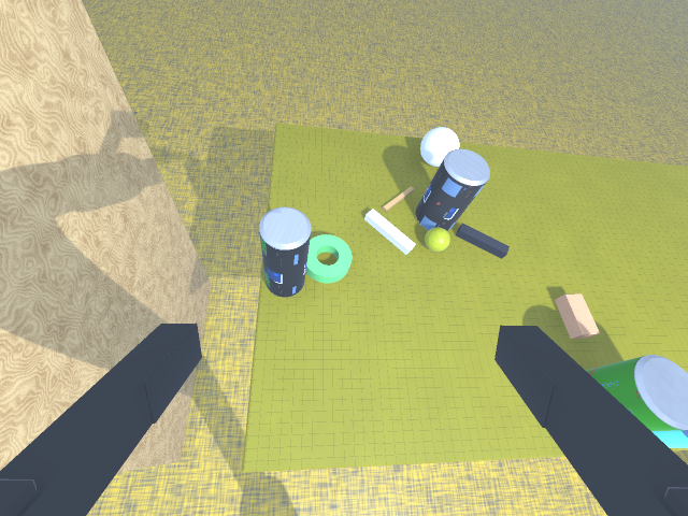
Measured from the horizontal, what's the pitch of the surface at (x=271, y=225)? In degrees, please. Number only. 0
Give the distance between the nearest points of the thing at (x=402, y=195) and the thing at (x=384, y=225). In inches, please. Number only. 0.8
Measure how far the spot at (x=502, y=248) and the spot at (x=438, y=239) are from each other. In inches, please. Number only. 4.6
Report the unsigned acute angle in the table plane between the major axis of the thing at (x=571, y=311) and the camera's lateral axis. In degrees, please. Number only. 85
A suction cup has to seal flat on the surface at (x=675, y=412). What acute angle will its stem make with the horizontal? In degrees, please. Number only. 90
